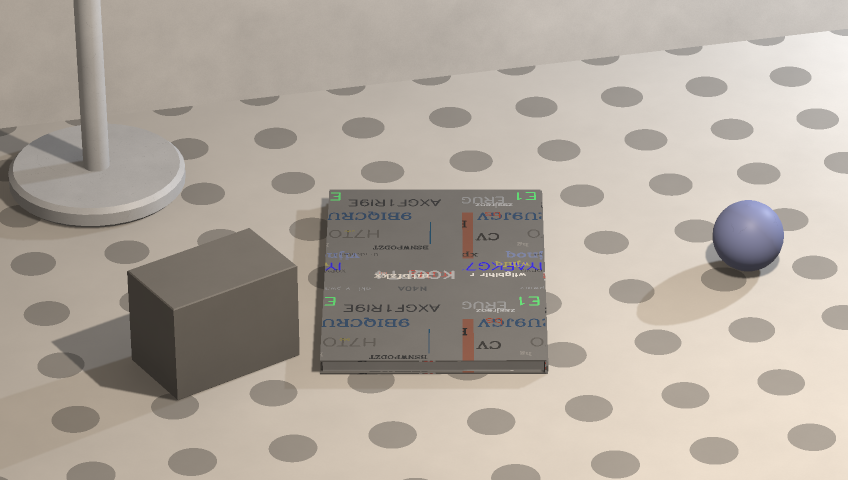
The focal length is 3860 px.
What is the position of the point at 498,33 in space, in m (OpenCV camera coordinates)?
(0.055, -0.154, 2.874)

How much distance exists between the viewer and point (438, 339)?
2243 millimetres

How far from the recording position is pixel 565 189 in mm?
2406

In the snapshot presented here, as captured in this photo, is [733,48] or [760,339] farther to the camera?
[733,48]

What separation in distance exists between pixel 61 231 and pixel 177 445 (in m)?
0.246

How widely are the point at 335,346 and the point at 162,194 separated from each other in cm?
20.2

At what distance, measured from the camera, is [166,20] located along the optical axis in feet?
9.204

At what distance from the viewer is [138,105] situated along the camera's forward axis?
2.836 metres

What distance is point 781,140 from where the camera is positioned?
8.058ft

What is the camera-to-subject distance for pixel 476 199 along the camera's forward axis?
7.800ft

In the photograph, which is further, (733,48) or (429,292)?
(733,48)

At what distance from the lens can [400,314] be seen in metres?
2.266

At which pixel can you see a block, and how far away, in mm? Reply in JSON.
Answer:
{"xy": [213, 313], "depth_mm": 2193}

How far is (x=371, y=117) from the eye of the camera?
2484 mm

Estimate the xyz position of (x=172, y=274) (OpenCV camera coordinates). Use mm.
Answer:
(-144, 20, 2207)

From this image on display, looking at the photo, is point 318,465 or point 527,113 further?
point 527,113

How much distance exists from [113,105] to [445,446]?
739mm

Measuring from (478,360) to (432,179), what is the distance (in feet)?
0.730
